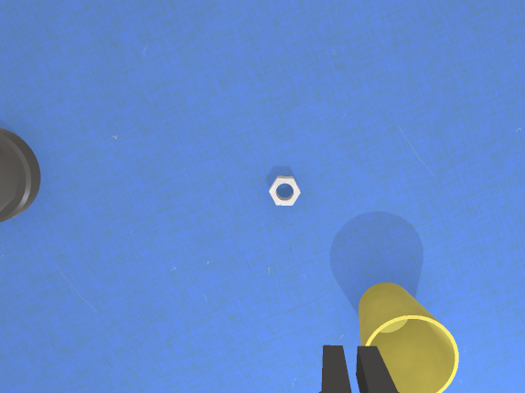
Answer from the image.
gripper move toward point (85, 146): 8.5 inches left; 1.7 inches up; 11.3 inches forward
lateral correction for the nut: Left
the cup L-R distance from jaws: 3.5 inches right
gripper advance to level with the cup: 10.3 inches
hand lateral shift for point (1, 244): 11.9 inches left
